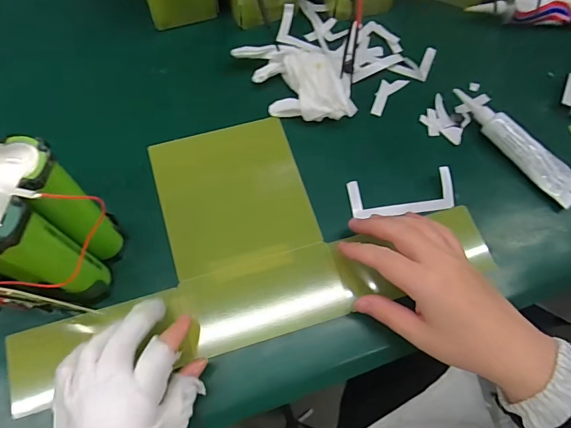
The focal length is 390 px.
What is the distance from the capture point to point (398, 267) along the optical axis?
290 mm

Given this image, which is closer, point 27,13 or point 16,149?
point 16,149

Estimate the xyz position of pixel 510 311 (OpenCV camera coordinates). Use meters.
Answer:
(0.161, 0.071, 0.279)

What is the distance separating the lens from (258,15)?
434 mm

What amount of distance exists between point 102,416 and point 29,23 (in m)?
0.408

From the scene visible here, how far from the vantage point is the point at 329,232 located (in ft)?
1.165

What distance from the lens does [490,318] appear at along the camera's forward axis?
0.880 ft

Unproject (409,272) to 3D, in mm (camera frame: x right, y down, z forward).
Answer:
(90, 43, 283)

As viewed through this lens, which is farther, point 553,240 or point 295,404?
point 295,404

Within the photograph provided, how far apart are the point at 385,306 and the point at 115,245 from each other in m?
0.223

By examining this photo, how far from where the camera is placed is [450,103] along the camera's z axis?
41.5 centimetres

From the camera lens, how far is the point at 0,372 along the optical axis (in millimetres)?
288

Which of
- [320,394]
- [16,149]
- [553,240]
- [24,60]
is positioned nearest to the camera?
[16,149]

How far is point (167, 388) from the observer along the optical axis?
0.260 meters

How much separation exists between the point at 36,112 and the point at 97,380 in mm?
283

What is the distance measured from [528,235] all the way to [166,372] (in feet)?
1.084

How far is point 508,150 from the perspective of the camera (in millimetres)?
387

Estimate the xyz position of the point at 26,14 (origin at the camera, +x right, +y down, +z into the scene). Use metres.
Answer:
(-0.274, -0.209, 0.427)

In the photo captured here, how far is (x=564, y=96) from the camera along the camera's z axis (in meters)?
0.417

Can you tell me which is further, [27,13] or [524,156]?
[27,13]

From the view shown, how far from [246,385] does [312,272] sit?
0.356 ft

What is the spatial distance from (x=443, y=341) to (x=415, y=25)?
346 mm

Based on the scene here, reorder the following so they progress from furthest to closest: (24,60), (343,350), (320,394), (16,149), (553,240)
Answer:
(320,394) → (24,60) → (553,240) → (343,350) → (16,149)
